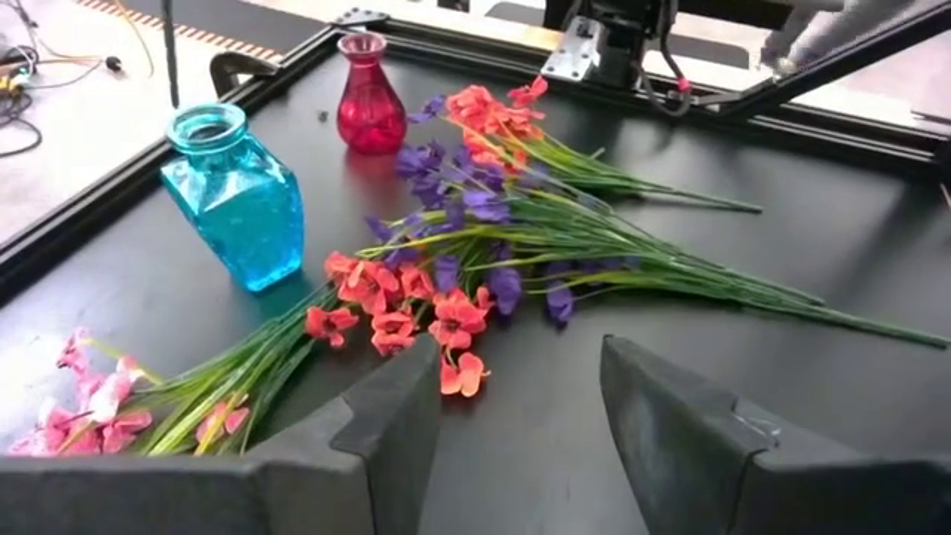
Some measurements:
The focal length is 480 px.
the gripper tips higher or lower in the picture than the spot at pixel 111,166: lower
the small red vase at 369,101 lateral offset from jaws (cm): 11.6 left
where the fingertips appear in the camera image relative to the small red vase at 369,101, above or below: below
